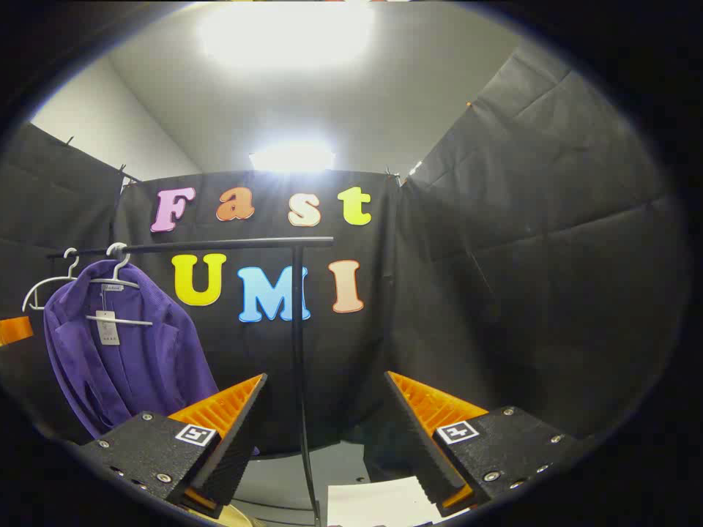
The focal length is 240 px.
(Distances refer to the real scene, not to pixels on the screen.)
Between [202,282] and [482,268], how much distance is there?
141.6cm

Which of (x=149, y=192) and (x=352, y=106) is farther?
(x=352, y=106)

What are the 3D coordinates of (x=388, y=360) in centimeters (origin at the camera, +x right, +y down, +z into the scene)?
(23.2, 64.7, 127.3)

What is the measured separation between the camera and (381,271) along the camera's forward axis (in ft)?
4.615

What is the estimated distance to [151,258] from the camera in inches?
42.76

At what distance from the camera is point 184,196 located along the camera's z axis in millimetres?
1221

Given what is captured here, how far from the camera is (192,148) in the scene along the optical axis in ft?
7.275

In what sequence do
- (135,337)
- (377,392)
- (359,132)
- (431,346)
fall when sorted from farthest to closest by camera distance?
(359,132), (377,392), (431,346), (135,337)

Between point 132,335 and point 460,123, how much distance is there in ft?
4.227

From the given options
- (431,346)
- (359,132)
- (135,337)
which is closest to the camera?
(135,337)

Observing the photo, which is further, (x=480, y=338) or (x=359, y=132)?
(x=359, y=132)

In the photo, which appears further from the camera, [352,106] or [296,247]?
[352,106]

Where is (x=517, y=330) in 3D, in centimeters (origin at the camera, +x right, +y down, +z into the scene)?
(49.8, 21.6, 54.4)

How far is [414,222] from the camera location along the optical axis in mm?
1269

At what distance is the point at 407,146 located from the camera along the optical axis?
2.834m

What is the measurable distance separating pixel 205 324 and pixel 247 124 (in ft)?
8.156

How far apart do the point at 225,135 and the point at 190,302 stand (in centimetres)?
239.7

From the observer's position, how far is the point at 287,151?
2.888m

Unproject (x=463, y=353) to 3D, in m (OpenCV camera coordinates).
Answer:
(0.448, 0.393, 0.787)

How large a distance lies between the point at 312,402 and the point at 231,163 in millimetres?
3540

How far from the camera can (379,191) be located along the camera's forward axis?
153.8 cm

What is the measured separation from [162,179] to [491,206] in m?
1.920

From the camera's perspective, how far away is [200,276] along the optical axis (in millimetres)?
1191
